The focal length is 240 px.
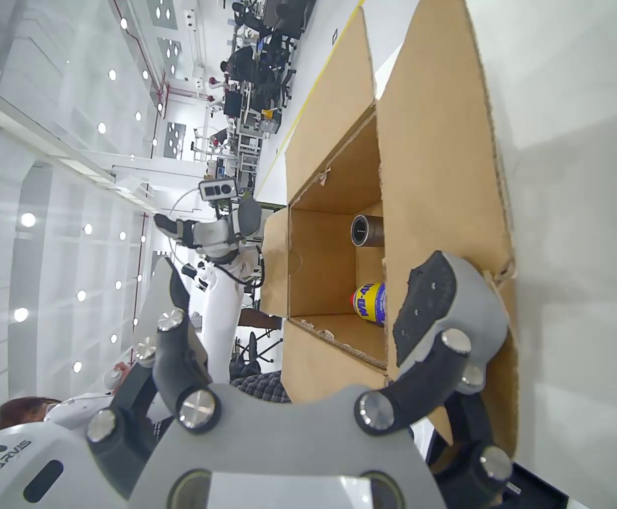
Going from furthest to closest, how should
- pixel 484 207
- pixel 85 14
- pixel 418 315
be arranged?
pixel 85 14, pixel 484 207, pixel 418 315

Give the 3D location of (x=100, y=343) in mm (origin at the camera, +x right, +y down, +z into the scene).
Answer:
(-4324, 1859, 4569)

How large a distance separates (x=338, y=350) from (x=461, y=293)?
208 mm

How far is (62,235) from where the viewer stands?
3.714 metres

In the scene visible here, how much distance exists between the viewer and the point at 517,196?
244 millimetres

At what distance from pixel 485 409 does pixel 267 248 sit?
52.9 cm

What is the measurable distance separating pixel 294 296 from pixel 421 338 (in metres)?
0.408

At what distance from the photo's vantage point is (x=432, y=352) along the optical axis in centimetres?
7.0

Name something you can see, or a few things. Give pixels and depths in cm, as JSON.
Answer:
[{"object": "cylinder", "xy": [365, 230], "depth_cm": 37.6}]

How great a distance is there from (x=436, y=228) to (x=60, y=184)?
5649 millimetres

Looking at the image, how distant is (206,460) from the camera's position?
0.166ft

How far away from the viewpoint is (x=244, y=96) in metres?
3.597

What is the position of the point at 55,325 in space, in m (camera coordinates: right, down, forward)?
(-4.272, 1.211, 3.598)

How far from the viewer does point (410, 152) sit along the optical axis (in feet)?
0.531

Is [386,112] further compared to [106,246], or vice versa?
[106,246]

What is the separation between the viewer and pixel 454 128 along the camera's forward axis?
124mm

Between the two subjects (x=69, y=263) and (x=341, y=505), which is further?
(x=69, y=263)

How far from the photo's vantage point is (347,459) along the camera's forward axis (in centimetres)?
5.2
